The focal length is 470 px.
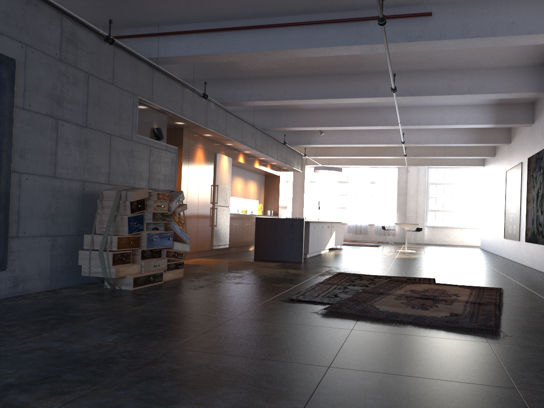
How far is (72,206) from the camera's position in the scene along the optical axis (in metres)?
5.87

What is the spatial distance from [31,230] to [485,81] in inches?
318

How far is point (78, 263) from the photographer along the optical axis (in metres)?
5.69

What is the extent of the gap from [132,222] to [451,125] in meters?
8.86

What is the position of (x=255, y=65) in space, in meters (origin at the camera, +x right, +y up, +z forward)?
(-0.72, 2.96, 9.35)

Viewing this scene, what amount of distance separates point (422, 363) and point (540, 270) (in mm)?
8580

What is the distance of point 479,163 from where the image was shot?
19.8 meters

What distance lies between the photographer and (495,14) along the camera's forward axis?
6280mm

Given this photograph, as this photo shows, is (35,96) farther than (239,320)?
Yes

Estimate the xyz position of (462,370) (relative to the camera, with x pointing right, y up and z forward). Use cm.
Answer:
(110, -101, 304)

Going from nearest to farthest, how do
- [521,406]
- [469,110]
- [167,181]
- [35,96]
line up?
[521,406] → [35,96] → [167,181] → [469,110]

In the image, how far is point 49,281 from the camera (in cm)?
554

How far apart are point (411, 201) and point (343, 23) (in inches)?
676

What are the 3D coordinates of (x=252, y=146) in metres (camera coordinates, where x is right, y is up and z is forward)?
(-1.03, 1.75, 12.10)

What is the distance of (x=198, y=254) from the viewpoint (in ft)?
34.6

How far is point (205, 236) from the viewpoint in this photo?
10.7 m

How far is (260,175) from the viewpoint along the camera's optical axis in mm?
15970

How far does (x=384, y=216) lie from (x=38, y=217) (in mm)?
19567

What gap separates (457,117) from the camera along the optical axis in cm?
1186

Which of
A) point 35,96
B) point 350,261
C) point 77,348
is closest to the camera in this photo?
point 77,348

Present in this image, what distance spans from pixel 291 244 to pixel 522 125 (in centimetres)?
645

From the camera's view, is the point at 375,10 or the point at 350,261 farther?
the point at 350,261

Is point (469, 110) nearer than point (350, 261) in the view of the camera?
No
